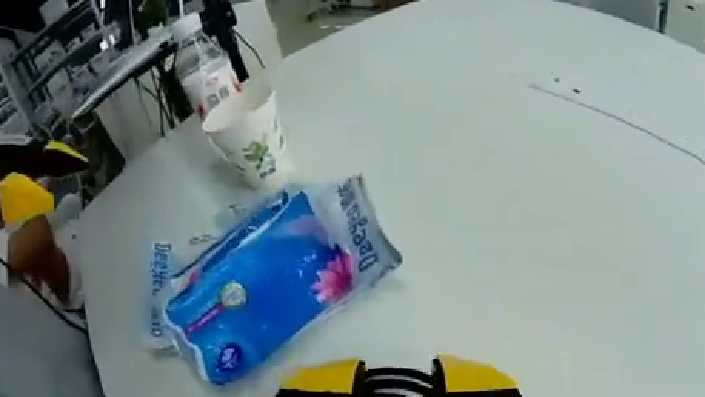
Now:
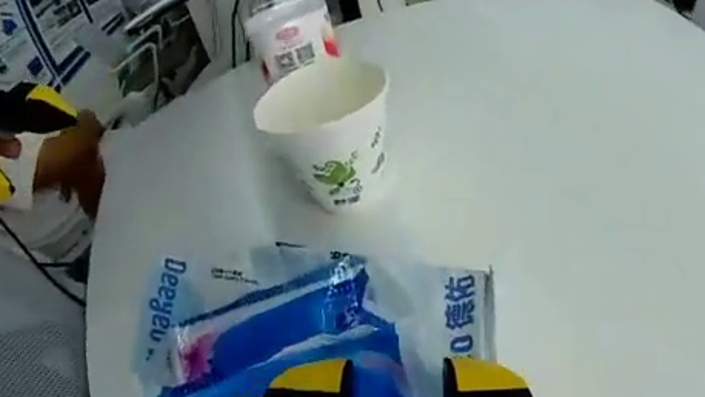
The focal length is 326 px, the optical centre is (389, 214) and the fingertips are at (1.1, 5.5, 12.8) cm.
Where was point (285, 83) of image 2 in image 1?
[216, 108]
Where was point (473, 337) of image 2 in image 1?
[358, 208]
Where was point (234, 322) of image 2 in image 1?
[213, 253]
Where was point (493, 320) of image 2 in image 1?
[370, 202]
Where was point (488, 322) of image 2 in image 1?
[367, 203]
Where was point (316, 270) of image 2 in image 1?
[257, 208]
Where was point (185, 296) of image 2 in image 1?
[173, 263]
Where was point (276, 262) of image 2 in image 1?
[231, 218]
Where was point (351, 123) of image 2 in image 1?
[261, 114]
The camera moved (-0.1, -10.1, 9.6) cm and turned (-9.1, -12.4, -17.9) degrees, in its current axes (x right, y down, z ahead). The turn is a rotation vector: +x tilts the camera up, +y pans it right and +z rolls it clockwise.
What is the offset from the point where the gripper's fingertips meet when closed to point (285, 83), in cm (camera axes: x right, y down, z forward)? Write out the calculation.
Match in image 1: (216, 108)
Lens distortion: too large to triangulate
Estimated depth ≈ 17.4 cm
Right of the camera ≈ -6.1 cm
Down from the camera ≈ -7.7 cm
Offset = (right, down, depth) − fingertips = (-6.1, -7.7, 17.4) − (1.1, 5.5, 12.8) = (-7.2, -13.2, 4.6) cm
If I closed now, would that point be between the fingertips? no
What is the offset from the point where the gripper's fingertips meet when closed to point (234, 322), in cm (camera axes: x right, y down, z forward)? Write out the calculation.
Match in image 1: (213, 253)
Lens distortion: too large to triangulate
Estimated depth ≈ 15.3 cm
Right of the camera ≈ -8.3 cm
Down from the camera ≈ 5.8 cm
Offset = (right, down, depth) − fingertips = (-8.3, 5.8, 15.3) − (1.1, 5.5, 12.8) = (-9.4, 0.3, 2.5) cm
If I closed now, would that point be between the fingertips? no
